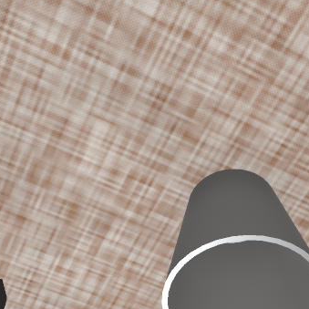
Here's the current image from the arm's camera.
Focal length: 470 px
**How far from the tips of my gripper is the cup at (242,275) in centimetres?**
20.5cm

